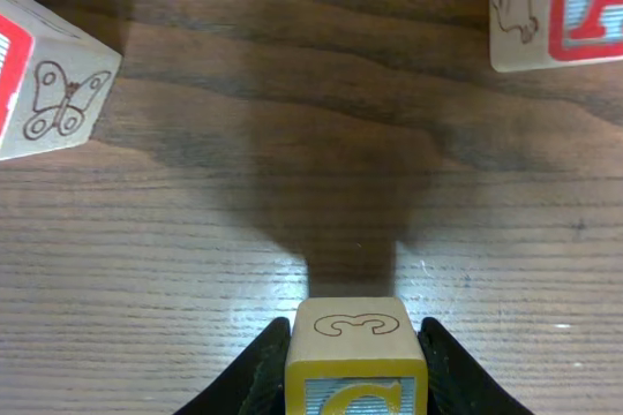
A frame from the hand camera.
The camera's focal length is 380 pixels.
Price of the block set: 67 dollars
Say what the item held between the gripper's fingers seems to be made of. It seems to be made of pale wood with painted details.
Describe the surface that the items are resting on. They are on a brown tabletop with a visible wood grain.
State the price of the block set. 67 dollars
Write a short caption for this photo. Gripper holding a toy alphabet block
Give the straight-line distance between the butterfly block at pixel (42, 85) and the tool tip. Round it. 9 cm
